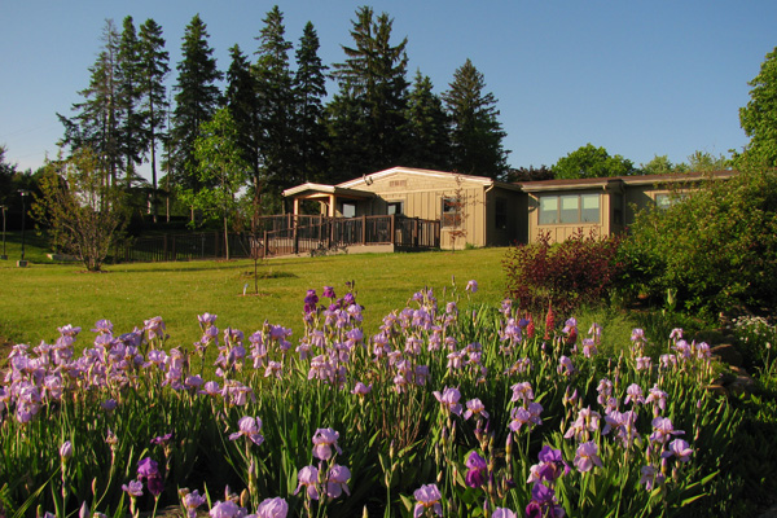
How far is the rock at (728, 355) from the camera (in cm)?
580.1
